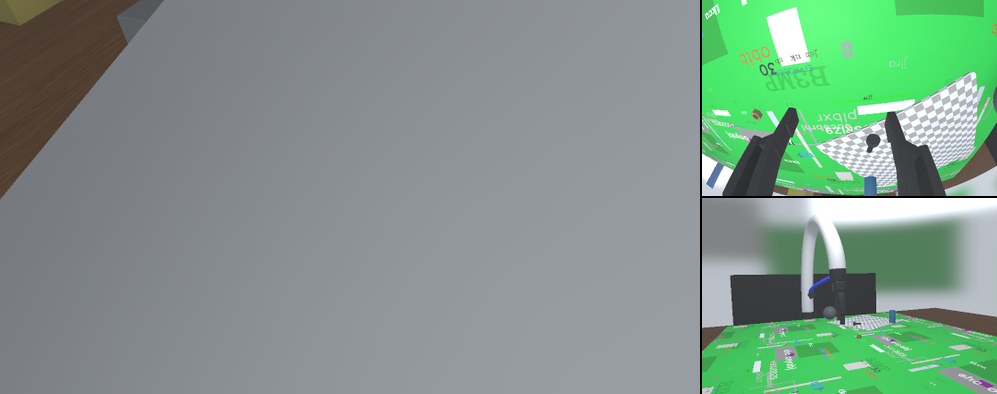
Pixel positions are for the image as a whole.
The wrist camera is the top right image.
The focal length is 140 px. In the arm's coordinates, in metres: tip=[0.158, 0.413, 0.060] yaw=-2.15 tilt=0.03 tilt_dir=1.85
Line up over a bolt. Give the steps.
Bolt: pixel (872, 142)
Going straight down, the gripper lands at: (843, 98)
Error right in the image ~ 0.039 m
Error up in the image ~ -0.058 m
Image right, in the arm's axes = (cos(yaw), sin(yaw)) = (cos(-2.15), sin(-2.15)) = (-0.547, -0.837)
Image up, in the arm's axes = (-sin(yaw), cos(yaw)) = (0.837, -0.547)
Move = error right * image right + error up * image up = 0.039 * (-0.547, -0.837) + (-0.058) * (0.837, -0.547) = (-0.070, -0.001) m
Target = tip + move = (0.158, 0.413) + (-0.070, -0.001) = (0.088, 0.412) m
Distance to move = sqrt((-0.070)**2 + (-0.001)**2) = 0.070 m
Lined up before moving (within 0.02 m)? 0.070 >= 0.02, so no
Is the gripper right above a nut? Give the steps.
Nut: pixel (757, 113)
Going straight down, the gripper lands at: (843, 98)
Error right in the image ~ -0.128 m
Error up in the image ~ -0.036 m
Image right, in the arm's axes = (cos(yaw), sin(yaw)) = (cos(-2.15), sin(-2.15)) = (-0.547, -0.837)
Image up, in the arm's axes = (-sin(yaw), cos(yaw)) = (0.837, -0.547)
Move = error right * image right + error up * image up = -0.128 * (-0.547, -0.837) + (-0.036) * (0.837, -0.547) = (0.040, 0.127) m
Target = tip + move = (0.158, 0.413) + (0.040, 0.127) = (0.198, 0.540) m
Distance to move = sqrt(0.040**2 + 0.127**2) = 0.133 m
Lined up (within 0.02 m)? 0.133 >= 0.02, so no
